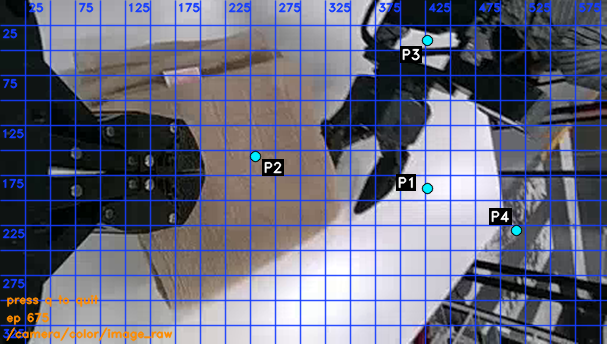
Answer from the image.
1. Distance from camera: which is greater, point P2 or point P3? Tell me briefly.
Probably point P3.
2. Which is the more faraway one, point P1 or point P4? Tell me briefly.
I'd go with point P4.
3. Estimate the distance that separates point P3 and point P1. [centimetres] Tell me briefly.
Best guess: 25 cm.
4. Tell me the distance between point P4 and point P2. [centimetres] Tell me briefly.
339 cm or so.
